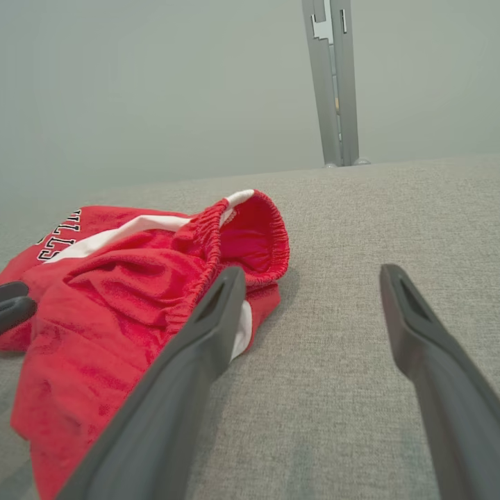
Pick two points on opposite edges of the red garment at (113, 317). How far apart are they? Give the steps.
Actual size ≈ 15.5 cm
Edge pixels: (17, 389), (270, 200)
Apparent size = √((270 - 17)² + (389 - 200)²) = 316 px
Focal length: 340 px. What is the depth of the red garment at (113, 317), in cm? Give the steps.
Distance from the camera = focal length · actual size / apparent size = 340 · 15.5 / 316 = 16.7 cm
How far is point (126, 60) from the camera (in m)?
0.646
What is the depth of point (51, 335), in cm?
16.6
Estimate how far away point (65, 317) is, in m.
0.169
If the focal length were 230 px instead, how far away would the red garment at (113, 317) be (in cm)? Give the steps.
Distance from the camera = focal length · actual size / apparent size = 230 · 15.5 / 316 = 11.3 cm
